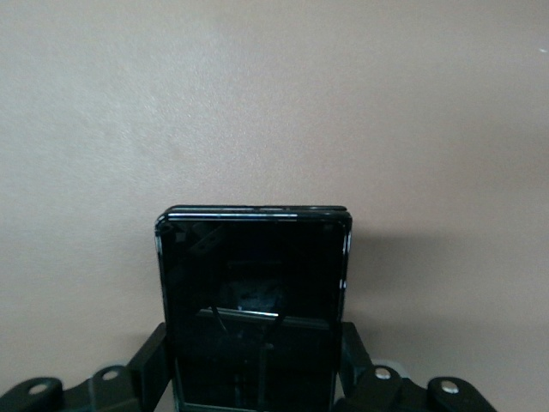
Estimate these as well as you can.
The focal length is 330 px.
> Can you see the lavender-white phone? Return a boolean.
false
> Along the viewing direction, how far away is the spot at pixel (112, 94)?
about 155 mm
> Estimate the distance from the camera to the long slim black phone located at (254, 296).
about 127 mm
